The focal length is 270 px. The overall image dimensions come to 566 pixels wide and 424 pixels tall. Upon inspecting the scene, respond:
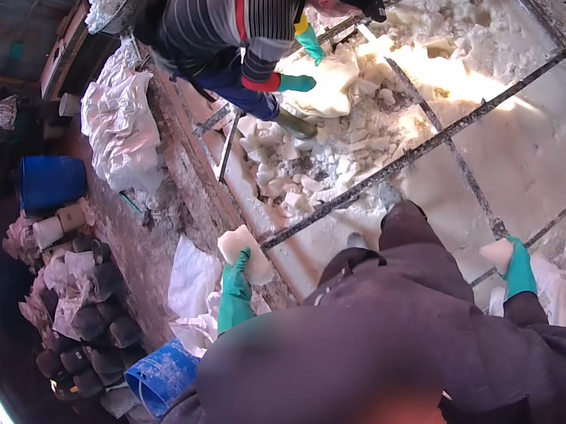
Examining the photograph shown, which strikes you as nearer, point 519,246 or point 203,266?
point 519,246

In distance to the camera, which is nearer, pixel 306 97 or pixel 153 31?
pixel 153 31

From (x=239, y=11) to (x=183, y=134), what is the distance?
3.916 feet

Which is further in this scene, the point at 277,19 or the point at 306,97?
the point at 306,97

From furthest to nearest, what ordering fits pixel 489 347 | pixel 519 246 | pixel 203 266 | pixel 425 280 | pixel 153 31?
pixel 203 266 > pixel 153 31 > pixel 519 246 > pixel 425 280 > pixel 489 347

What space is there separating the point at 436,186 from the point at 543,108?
2.893ft

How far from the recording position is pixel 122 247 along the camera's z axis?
94.15 inches

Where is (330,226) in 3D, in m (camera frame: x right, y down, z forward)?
(0.254, 0.077, 1.412)

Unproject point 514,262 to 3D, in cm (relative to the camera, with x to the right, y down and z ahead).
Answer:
(54.9, 13.3, 44.5)

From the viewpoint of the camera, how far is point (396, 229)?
666 millimetres

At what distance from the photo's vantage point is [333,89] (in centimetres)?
117.6

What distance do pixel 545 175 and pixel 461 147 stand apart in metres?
0.581

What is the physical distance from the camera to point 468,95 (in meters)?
1.032

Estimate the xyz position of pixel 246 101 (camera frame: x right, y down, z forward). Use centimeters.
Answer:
(-16.0, -45.1, 102.0)

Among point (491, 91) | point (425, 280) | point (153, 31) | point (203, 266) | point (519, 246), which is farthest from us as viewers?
point (203, 266)

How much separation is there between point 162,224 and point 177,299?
26.37 inches

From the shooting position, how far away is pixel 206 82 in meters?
0.849

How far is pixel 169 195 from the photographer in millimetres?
2005

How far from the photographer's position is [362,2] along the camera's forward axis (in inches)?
20.25

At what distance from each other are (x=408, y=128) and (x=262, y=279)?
3.567 feet

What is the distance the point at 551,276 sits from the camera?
0.712 metres

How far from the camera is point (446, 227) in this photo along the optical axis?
1171mm

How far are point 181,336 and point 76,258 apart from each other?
1.629 meters
